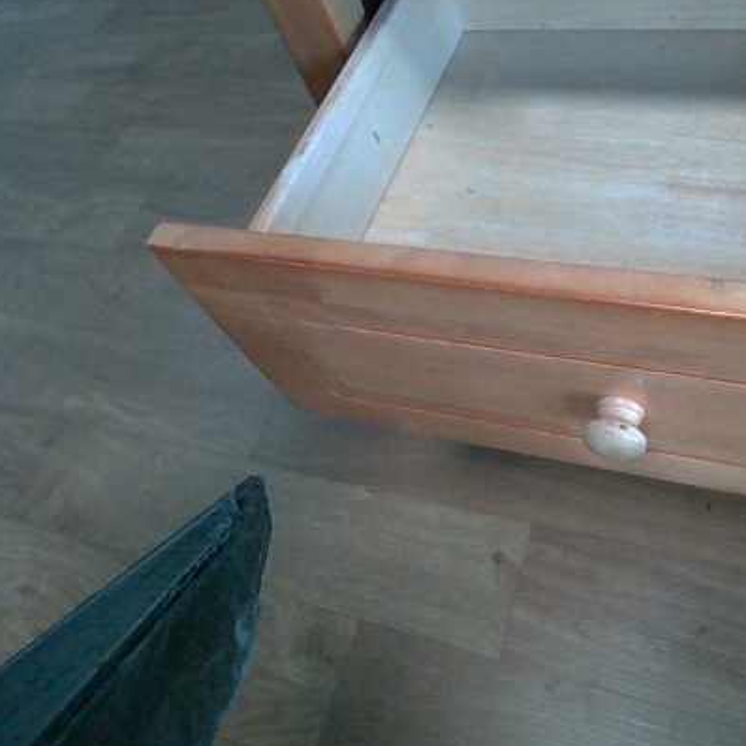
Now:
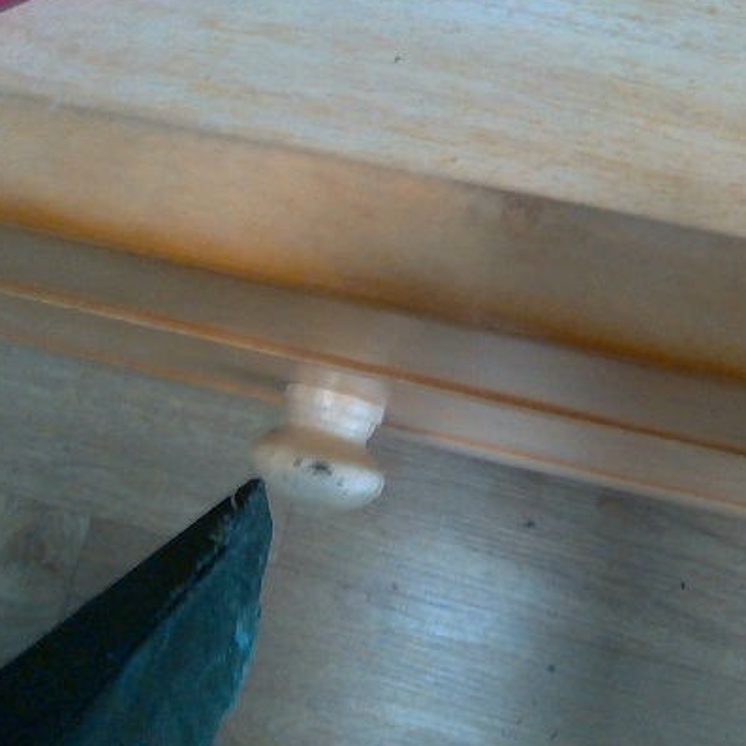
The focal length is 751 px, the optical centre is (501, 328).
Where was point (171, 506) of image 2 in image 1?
[418, 612]
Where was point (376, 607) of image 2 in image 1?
[580, 698]
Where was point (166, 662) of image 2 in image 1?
on the gripper
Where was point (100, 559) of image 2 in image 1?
[364, 653]
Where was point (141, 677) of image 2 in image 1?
on the gripper
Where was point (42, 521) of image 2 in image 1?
[322, 622]
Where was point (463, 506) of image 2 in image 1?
[648, 615]
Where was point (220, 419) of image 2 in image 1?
[455, 546]
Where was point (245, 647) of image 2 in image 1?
on the gripper
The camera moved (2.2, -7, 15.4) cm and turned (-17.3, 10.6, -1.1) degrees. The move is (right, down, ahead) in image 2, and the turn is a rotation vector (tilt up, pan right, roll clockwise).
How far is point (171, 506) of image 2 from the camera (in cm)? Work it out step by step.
Match in image 1: (418, 612)
Lens distortion: small
With the camera's turn undone = (418, 612) rotated by (17.3, -10.6, 1.1) degrees = (279, 375)
Parallax in y = 375 − 506 = -131 px
Pixels from centre = 375 − 328 = 47 px
Depth = (focal length × move down − pixels from centre × move ahead) / parallax = (751 × (-7) − 47 × 15.4) / (-131) = (-5257 − 723.8) / (-131) = -5980.8 / (-131) = 45.7 cm
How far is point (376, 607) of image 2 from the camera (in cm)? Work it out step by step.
Match in image 1: (580, 698)
Lens distortion: small
With the camera's turn undone = (580, 698) rotated by (17.3, -10.6, 1.1) degrees = (434, 445)
Parallax in y = 445 − 607 = -162 px
Pixels from centre = 445 − 328 = 117 px
Depth = (focal length × move down − pixels from centre × move ahead) / parallax = (751 × (-7) − 117 × 15.4) / (-162) = (-5257 − 1801.8) / (-162) = -7058.8 / (-162) = 43.6 cm
